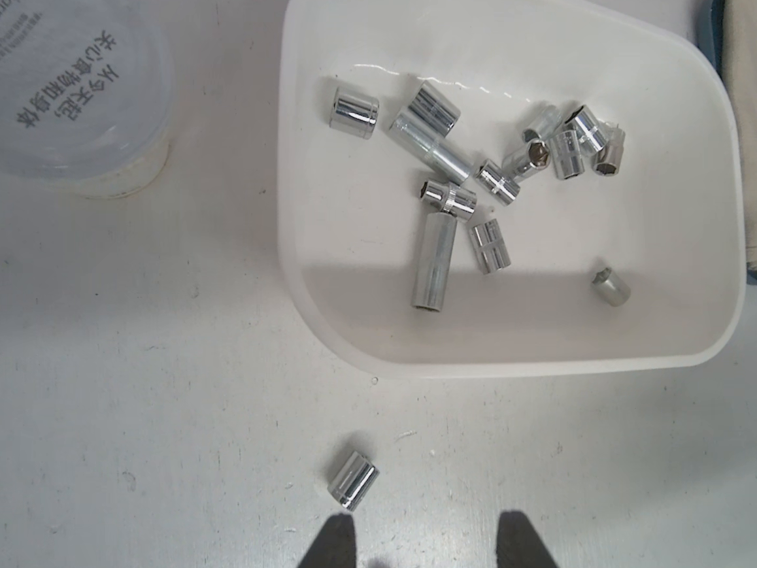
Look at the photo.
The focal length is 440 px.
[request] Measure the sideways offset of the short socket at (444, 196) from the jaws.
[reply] right: 2.8 centimeters
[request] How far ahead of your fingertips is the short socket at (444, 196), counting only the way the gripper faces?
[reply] 17.8 centimeters
